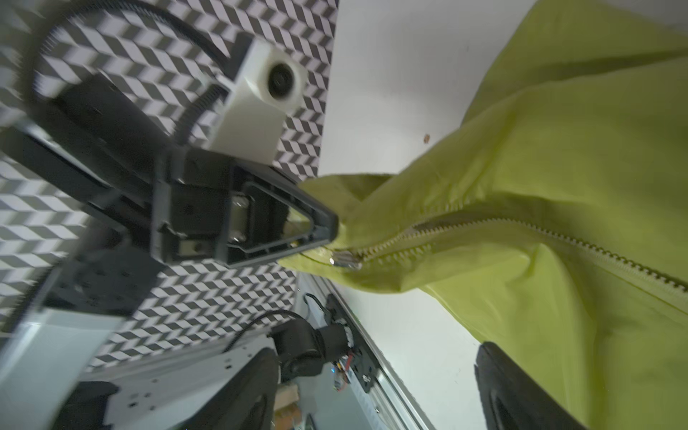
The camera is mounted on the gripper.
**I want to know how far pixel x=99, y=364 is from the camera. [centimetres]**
59 centimetres

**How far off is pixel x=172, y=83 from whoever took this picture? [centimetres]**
45 centimetres

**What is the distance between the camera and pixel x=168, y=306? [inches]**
24 inches

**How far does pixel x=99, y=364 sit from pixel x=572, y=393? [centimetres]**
92 centimetres

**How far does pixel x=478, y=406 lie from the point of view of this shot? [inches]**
11 inches

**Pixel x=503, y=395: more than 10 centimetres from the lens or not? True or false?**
False

